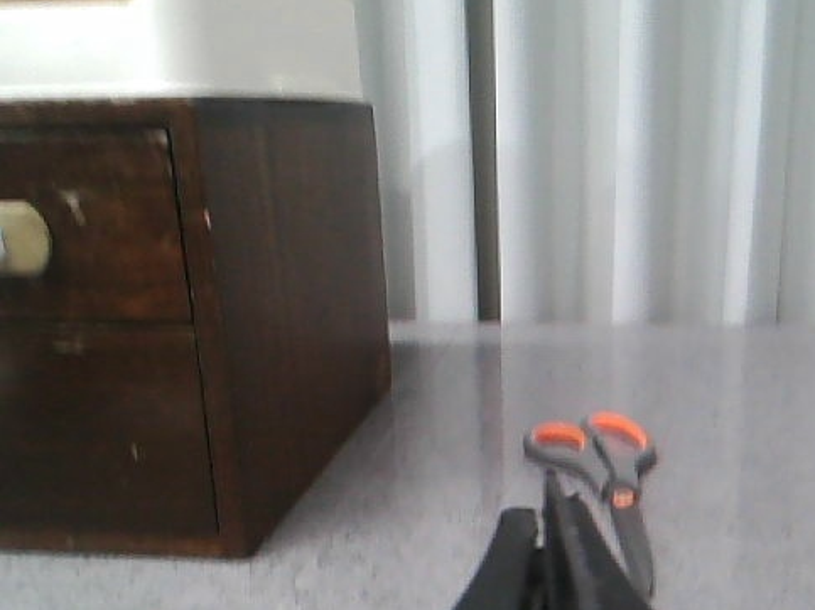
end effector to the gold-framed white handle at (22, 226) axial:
9.9 inches
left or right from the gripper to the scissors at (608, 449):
right
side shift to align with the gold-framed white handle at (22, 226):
left 8.7 inches
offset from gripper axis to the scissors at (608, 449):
right 1.6 inches, down 6.5 inches
